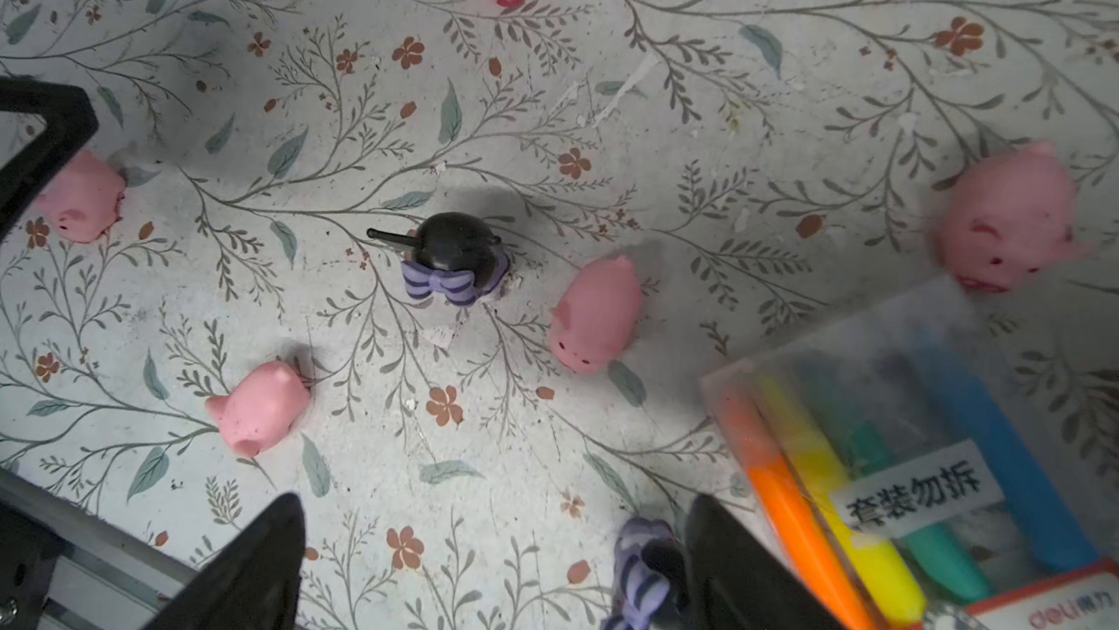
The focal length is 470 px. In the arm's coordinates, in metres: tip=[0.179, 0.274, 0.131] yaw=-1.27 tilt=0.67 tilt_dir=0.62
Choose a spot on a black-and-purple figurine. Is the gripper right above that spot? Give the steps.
Black-and-purple figurine: at (648, 605)
Spot straight below the gripper: (556, 417)
Offset right in the image ≈ 0.033 m
Offset up in the image ≈ -0.043 m
Image right, in the arm's axes = (cos(yaw), sin(yaw)) = (cos(-1.27), sin(-1.27)) = (0.296, -0.955)
Image up, in the arm's axes = (-sin(yaw), cos(yaw)) = (0.955, 0.296)
Move = offset right × image right + offset up × image up = 0.033 × (0.296, -0.955) + (-0.043) × (0.955, 0.296) = (-0.031, -0.044) m
Goal = tip + move = (0.179, 0.274) + (-0.031, -0.044) = (0.148, 0.230) m
Length of the move = √((-0.031)² + (-0.044)²) = 0.054 m
Lined up (within 0.02 m)? 0.054 ≥ 0.02, so no
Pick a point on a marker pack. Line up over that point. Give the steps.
Marker pack: at (901, 497)
Spot straight below the gripper: (556, 417)
Offset right in the image ≈ 0.122 m
Offset up in the image ≈ -0.019 m
Image right, in the arm's axes = (cos(yaw), sin(yaw)) = (cos(-1.27), sin(-1.27)) = (0.296, -0.955)
Image up, in the arm's axes = (-sin(yaw), cos(yaw)) = (0.955, 0.296)
Move = offset right × image right + offset up × image up = 0.122 × (0.296, -0.955) + (-0.019) × (0.955, 0.296) = (0.018, -0.122) m
Goal = tip + move = (0.179, 0.274) + (0.018, -0.122) = (0.197, 0.152) m
Length of the move = √(0.018² + (-0.122)²) = 0.123 m
Lined up already (within 0.02 m)? 0.123 ≥ 0.02, so no
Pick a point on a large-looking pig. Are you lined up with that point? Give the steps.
Large-looking pig: at (1010, 218)
Spot straight below the gripper: (556, 417)
Offset right in the image ≈ 0.161 m
Offset up in the image ≈ 0.069 m
Image right, in the arm's axes = (cos(yaw), sin(yaw)) = (cos(-1.27), sin(-1.27)) = (0.296, -0.955)
Image up, in the arm's axes = (-sin(yaw), cos(yaw)) = (0.955, 0.296)
Move = offset right × image right + offset up × image up = 0.161 × (0.296, -0.955) + 0.069 × (0.955, 0.296) = (0.114, -0.133) m
Goal = tip + move = (0.179, 0.274) + (0.114, -0.133) = (0.293, 0.141) m
Length of the move = √(0.114² + (-0.133)²) = 0.175 m
Lined up (within 0.02 m)? 0.175 ≥ 0.02, so no
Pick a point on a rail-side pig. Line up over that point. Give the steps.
Rail-side pig: at (261, 406)
Spot straight below the gripper: (556, 417)
Offset right in the image ≈ -0.132 m
Offset up in the image ≈ 0.004 m
Image right, in the arm's axes = (cos(yaw), sin(yaw)) = (cos(-1.27), sin(-1.27)) = (0.296, -0.955)
Image up, in the arm's axes = (-sin(yaw), cos(yaw)) = (0.955, 0.296)
Move = offset right × image right + offset up × image up = -0.132 × (0.296, -0.955) + 0.004 × (0.955, 0.296) = (-0.035, 0.127) m
Goal = tip + move = (0.179, 0.274) + (-0.035, 0.127) = (0.144, 0.401) m
Length of the move = √((-0.035)² + 0.127²) = 0.132 m
Lined up already (within 0.02 m)? 0.132 ≥ 0.02, so no
